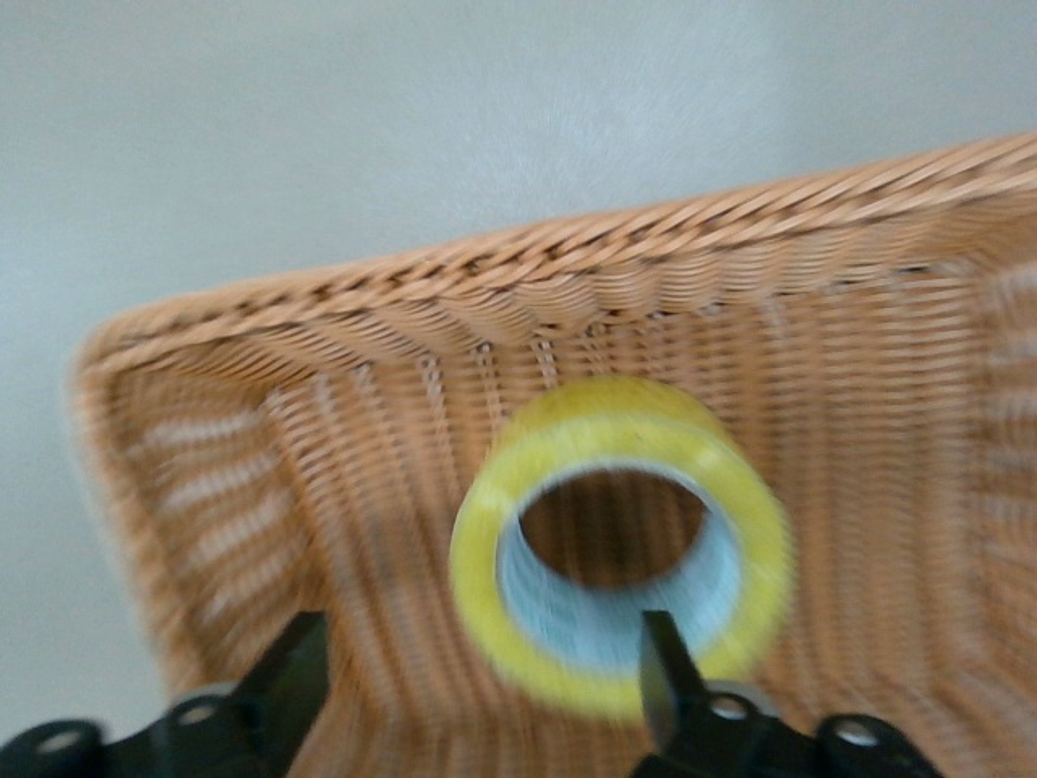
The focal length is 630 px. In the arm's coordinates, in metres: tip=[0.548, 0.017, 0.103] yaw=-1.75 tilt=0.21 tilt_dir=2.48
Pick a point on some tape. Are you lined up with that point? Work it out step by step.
Tape: pixel (608, 559)
Where the gripper would land: (499, 571)
Gap right in the picture ≈ 0.035 m
Gap up in the picture ≈ -0.032 m
Picture right, in the arm's axes = (cos(yaw), sin(yaw)) = (cos(-1.75), sin(-1.75)) = (-0.178, -0.984)
Picture up, in the arm's axes = (-sin(yaw), cos(yaw)) = (0.984, -0.178)
Move = gap right · picture right + gap up · picture up = 0.035 · (-0.178, -0.984) + (-0.032) · (0.984, -0.178) = (-0.038, -0.029) m
New position = tip + move = (0.548, 0.017) + (-0.038, -0.029) = (0.510, -0.012) m
Length of the move = √((-0.038)² + (-0.029)²) = 0.048 m
Lined up (within 0.02 m)? 0.048 ≥ 0.02, so no
